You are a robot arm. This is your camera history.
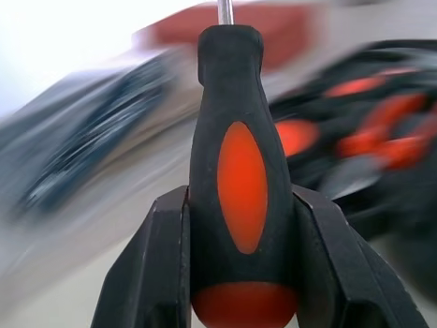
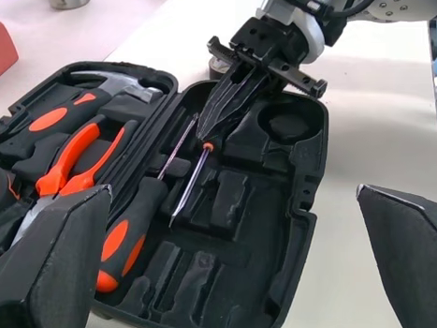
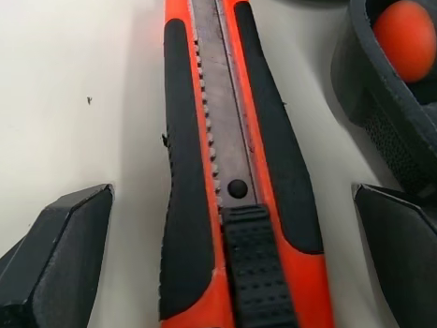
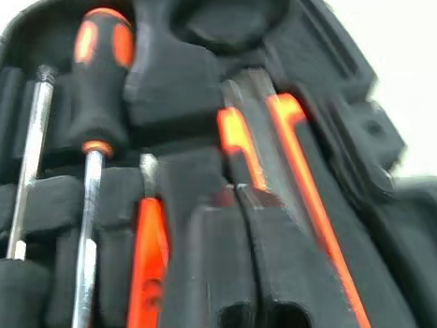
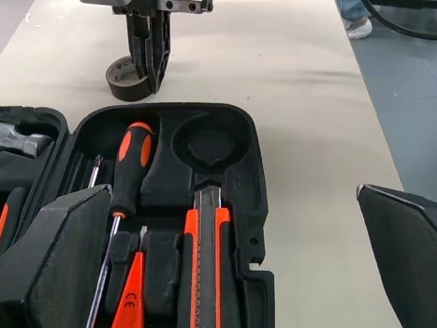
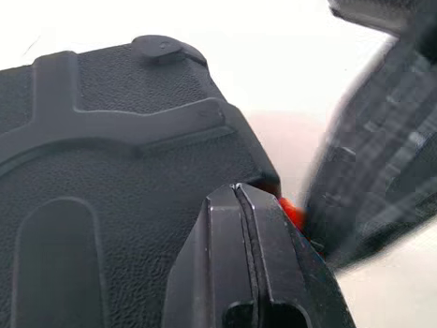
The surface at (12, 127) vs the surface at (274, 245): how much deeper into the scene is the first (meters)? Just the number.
0.073
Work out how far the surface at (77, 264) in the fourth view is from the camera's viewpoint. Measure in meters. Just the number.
0.104
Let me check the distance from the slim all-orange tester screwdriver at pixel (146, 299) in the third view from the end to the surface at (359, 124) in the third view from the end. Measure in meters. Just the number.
0.079
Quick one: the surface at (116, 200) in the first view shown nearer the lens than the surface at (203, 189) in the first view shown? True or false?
False
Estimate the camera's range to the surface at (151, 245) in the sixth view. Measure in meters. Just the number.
0.100
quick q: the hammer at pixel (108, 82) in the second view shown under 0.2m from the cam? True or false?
False
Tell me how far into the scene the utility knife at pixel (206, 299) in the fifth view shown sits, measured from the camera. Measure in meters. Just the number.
0.201
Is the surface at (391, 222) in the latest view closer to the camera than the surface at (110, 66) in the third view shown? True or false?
True
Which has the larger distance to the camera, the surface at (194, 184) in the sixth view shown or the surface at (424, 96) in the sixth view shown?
surface at (194, 184) in the sixth view shown
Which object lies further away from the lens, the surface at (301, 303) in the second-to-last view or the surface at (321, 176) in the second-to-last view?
surface at (321, 176) in the second-to-last view
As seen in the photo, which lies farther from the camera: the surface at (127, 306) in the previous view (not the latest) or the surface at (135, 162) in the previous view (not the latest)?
surface at (135, 162) in the previous view (not the latest)
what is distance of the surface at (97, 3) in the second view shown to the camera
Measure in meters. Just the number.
0.621
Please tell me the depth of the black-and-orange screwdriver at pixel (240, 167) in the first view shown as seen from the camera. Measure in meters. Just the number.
0.080
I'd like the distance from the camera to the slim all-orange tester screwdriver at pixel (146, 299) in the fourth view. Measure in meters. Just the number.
0.094
